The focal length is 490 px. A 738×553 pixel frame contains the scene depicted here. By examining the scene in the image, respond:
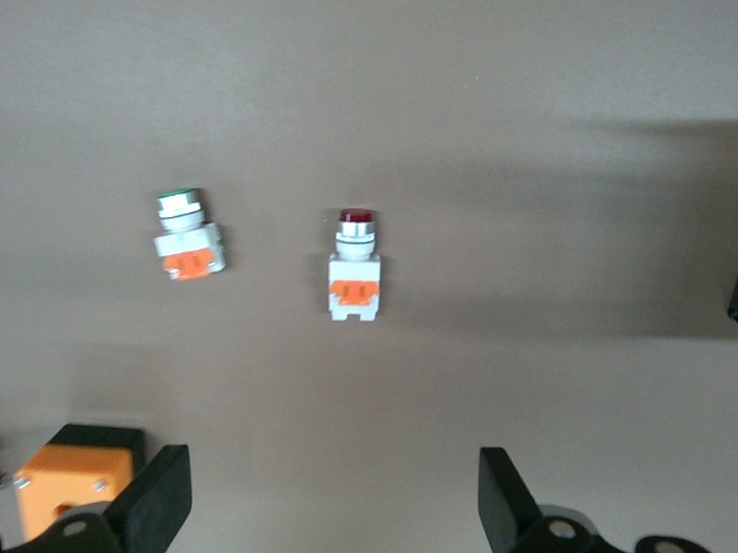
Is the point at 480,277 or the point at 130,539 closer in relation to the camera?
the point at 130,539

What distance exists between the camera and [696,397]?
1.405ft

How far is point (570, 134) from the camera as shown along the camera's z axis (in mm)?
361

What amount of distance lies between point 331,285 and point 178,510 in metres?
0.227

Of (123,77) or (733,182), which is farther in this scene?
(733,182)

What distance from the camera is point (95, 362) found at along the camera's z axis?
0.402 metres

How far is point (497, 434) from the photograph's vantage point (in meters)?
0.434

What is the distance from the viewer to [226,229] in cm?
37.3

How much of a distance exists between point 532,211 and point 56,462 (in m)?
0.415

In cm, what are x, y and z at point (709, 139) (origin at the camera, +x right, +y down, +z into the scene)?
(25.2, -10.2, 36.5)

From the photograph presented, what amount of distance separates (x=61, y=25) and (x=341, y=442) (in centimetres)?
37.9

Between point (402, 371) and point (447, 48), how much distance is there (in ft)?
0.821

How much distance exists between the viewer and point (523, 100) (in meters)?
0.353

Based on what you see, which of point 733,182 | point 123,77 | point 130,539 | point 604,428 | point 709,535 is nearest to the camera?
point 130,539

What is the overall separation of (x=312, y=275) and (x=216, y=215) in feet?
0.282

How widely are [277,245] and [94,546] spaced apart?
0.293 metres

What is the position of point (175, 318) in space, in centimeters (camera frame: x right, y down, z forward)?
(-15.7, 3.4, 39.3)

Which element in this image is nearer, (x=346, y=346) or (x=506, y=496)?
(x=506, y=496)

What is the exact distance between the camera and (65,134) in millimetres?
349

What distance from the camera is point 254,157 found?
0.358 metres

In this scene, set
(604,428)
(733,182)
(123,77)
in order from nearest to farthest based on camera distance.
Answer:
1. (123,77)
2. (733,182)
3. (604,428)

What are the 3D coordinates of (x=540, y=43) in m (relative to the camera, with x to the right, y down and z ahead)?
(0.119, -0.162, 0.343)

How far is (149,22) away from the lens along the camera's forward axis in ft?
1.084
